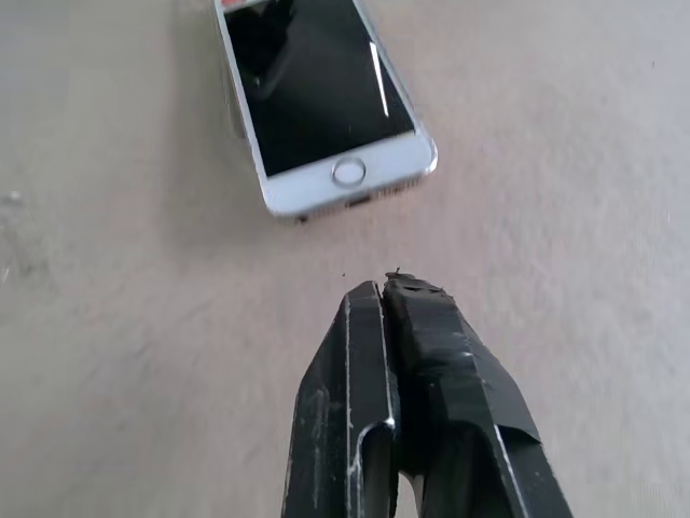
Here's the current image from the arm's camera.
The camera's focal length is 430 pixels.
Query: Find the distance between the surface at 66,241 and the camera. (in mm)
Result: The depth is 155mm.
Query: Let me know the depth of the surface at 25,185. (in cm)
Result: The camera is 16.5cm from the surface at 25,185.
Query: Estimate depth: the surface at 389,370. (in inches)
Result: Estimated at 2.6in.
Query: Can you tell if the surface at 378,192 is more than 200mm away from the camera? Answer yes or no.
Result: no
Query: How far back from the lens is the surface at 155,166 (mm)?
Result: Close to 162mm.
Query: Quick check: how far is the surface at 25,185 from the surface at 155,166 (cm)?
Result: roughly 5.4cm
